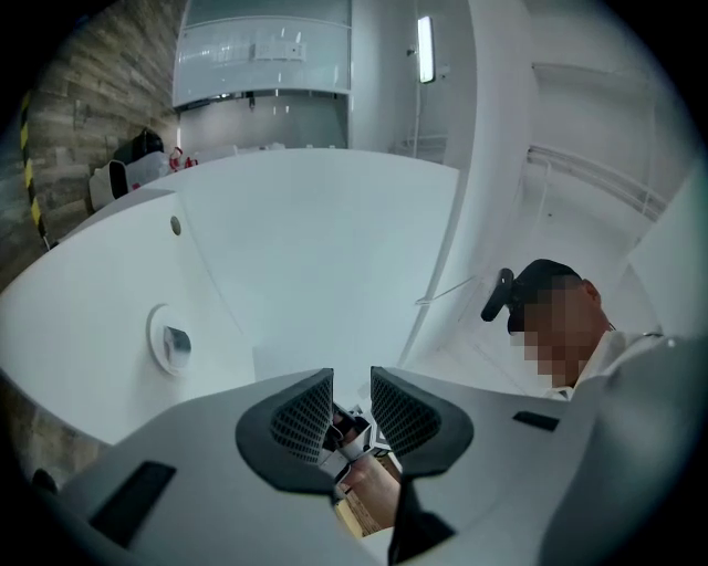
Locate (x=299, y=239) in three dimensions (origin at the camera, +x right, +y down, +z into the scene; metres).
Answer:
(-0.234, -0.185, 0.669)

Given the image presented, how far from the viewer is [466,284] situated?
172.8cm

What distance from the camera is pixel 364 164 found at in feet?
2.042

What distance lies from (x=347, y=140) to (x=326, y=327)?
2.838m

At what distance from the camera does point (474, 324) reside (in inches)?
82.83

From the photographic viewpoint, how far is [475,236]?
1.300 m

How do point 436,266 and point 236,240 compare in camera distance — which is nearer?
point 236,240

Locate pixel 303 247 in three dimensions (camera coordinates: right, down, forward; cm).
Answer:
(-22.3, -15.7, 69.6)

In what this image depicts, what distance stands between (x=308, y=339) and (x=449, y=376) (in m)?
2.416

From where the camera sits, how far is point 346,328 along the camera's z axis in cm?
115.6

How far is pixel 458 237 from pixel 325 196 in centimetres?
106.2

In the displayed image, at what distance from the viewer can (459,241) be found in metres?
1.198

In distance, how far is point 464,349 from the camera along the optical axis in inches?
89.43

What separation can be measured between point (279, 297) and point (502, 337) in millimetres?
2685

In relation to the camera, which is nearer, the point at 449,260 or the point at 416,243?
the point at 416,243

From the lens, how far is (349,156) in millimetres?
577

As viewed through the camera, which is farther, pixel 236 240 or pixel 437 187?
pixel 437 187
